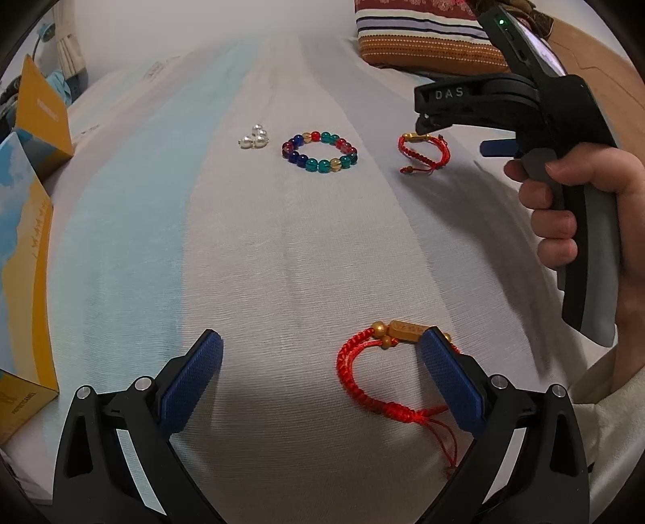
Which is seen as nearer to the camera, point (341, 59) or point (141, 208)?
point (141, 208)

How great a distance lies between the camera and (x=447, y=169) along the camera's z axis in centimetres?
21.0

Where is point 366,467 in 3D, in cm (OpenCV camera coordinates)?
(2.0, 9.1, 8.2)

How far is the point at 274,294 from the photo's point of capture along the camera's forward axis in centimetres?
12.6

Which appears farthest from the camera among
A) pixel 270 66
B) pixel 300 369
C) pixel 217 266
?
pixel 270 66

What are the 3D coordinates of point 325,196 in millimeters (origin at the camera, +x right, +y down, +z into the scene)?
(3, -48, 169)

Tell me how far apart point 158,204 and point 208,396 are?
14.2 centimetres

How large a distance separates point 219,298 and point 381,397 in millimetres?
95

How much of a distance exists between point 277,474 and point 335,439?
0.032 metres

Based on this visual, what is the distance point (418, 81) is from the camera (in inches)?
19.71

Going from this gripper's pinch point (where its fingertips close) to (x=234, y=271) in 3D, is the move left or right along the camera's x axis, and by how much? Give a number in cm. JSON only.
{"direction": "left", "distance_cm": 4.8}

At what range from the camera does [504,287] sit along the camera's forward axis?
14.0 cm

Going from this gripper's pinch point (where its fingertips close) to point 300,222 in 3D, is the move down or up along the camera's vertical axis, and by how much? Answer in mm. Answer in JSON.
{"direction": "up", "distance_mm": 61}

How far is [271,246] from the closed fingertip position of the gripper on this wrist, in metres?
0.055

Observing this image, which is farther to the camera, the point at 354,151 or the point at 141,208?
the point at 354,151

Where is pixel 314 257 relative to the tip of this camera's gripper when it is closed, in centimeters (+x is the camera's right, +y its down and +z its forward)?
(-0.3, -3.9, 1.0)

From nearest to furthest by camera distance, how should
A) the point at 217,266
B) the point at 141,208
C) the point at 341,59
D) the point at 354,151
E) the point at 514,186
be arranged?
the point at 217,266
the point at 141,208
the point at 354,151
the point at 514,186
the point at 341,59

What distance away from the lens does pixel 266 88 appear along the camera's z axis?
329 mm

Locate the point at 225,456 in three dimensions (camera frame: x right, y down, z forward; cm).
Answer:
(-4.2, 8.5, 8.0)

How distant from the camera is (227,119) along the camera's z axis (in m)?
0.242

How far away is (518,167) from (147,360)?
0.291 metres

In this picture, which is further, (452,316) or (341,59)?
(341,59)

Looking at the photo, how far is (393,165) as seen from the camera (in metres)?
0.200

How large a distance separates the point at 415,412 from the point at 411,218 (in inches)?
4.92

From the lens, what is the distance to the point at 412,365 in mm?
110

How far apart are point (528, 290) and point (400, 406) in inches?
5.45

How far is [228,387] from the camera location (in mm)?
98
